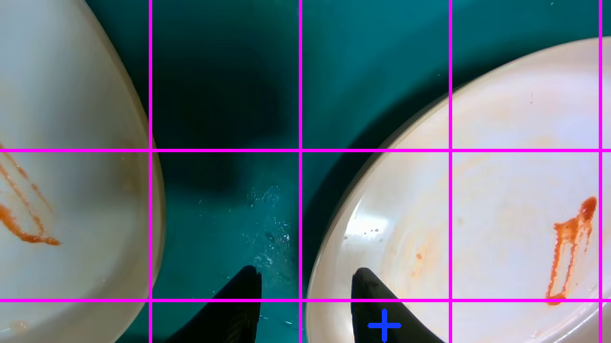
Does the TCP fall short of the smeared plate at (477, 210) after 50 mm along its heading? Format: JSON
{"value": false}

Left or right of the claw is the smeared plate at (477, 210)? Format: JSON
{"value": "right"}

